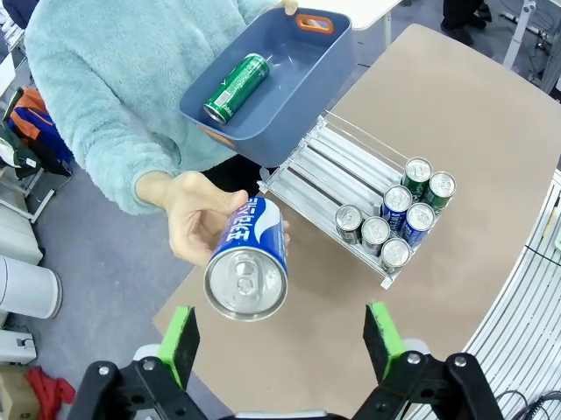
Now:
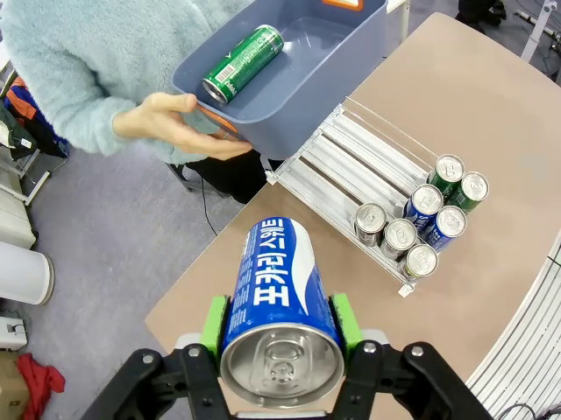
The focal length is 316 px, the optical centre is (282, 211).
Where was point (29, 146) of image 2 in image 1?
[34, 165]
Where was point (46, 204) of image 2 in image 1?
[51, 221]
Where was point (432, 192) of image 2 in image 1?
[402, 192]
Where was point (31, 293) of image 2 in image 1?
[40, 307]
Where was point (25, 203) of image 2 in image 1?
[31, 221]
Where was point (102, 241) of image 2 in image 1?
[109, 256]
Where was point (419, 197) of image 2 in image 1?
[390, 196]
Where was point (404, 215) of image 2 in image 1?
[381, 214]
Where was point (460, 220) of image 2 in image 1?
[429, 215]
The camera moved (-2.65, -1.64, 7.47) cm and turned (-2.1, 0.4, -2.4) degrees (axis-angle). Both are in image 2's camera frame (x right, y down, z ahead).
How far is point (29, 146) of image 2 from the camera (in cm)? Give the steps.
Same point in image 1: (34, 165)
Lens distortion: too large to triangulate
Depth ≈ 165.1 cm
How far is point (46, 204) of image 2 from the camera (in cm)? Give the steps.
Same point in image 1: (51, 221)
Lens distortion: too large to triangulate
Depth ≈ 202.9 cm
